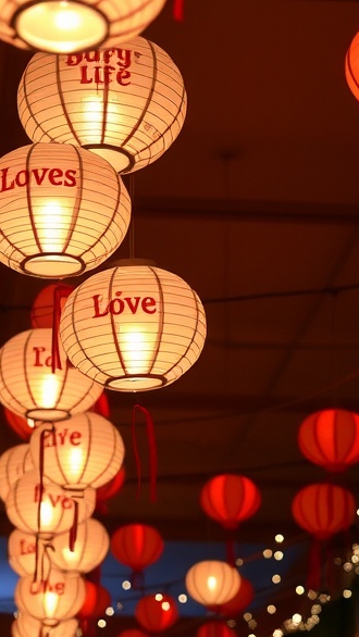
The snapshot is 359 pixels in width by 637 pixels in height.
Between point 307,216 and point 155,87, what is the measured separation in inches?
134

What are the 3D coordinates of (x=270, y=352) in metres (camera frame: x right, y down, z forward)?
(0.56, 0.21, 9.09)

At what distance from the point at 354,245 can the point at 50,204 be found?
3972 mm

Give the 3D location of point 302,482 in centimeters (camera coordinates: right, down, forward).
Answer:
(100, 132, 1200)

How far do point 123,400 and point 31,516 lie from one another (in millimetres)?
3728

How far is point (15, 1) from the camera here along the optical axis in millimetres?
2510

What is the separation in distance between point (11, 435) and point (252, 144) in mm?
4586

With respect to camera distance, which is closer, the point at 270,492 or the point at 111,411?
the point at 111,411

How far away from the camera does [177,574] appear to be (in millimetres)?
16406

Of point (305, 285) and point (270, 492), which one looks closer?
point (305, 285)

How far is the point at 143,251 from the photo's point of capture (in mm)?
7530

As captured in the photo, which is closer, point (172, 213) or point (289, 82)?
point (289, 82)

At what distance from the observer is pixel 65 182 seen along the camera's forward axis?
145 inches

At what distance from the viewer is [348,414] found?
7336 millimetres

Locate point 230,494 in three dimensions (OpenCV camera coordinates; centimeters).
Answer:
(28, 98, 827)

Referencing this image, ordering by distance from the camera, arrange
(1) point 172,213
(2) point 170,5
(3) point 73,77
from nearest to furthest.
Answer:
(3) point 73,77 < (2) point 170,5 < (1) point 172,213

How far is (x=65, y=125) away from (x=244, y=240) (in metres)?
3.80

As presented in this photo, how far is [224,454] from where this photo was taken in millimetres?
11405

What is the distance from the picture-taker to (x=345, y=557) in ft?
27.2

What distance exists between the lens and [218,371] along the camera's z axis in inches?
372

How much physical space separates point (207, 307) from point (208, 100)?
2.52 meters

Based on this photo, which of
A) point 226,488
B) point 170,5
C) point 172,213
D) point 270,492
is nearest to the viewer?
point 170,5

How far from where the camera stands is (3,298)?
8031 mm
